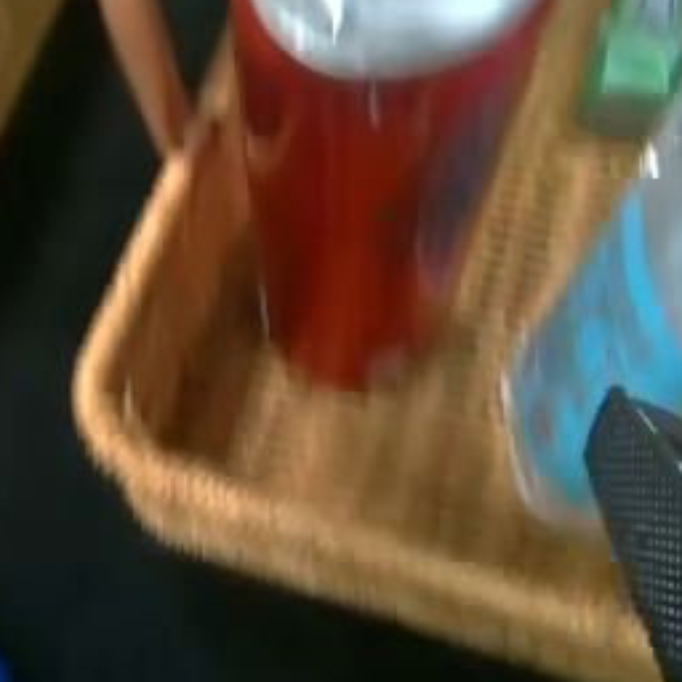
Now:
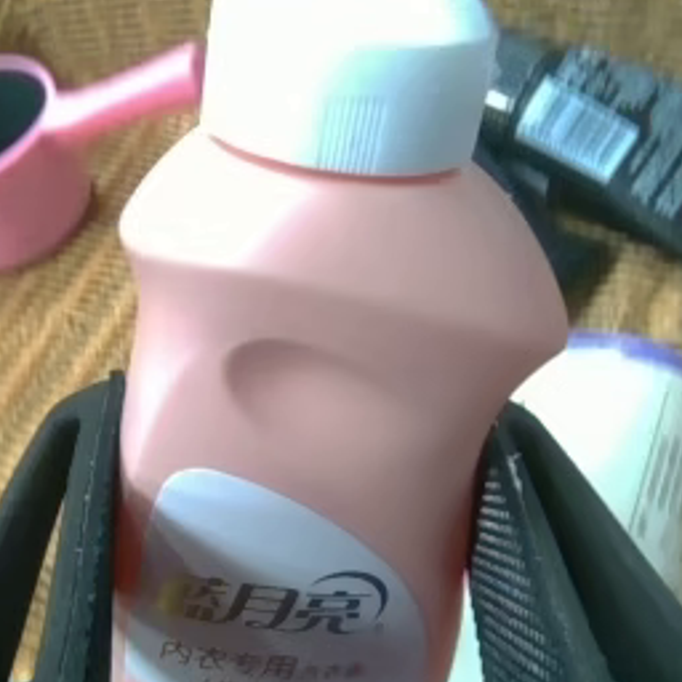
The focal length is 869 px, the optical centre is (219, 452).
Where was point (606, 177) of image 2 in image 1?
out of view
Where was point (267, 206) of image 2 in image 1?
out of view
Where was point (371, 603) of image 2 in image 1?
out of view
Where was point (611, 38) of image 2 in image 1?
out of view
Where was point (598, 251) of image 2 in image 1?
out of view
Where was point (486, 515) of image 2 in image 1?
on the gripper
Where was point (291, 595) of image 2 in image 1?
out of view
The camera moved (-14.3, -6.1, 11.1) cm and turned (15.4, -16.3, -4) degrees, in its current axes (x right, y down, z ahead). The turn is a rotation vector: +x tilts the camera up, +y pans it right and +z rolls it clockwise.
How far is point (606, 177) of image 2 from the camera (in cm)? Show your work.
Match in image 1: out of view, so can't triangulate
Depth by eye ~ 29.1 cm
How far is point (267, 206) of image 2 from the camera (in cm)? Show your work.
Match in image 1: out of view, so can't triangulate
Depth by eye ~ 8.2 cm
